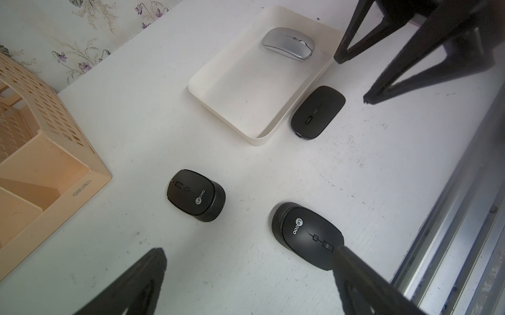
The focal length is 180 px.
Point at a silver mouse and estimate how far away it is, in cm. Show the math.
Location: (288, 43)
Opposite edges: (283, 55), (293, 29)
Size in pixels = √((293 - 283)² + (55 - 29)²) = 28 px
True size ≈ 6.3 cm
Depth = focal length · true size / size in pixels = 180 · 6.3 / 28 = 40.5 cm
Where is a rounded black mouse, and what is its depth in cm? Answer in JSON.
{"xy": [306, 234], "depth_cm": 23.2}
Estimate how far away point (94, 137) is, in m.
0.361
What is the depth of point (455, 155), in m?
0.275
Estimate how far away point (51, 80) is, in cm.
42.1
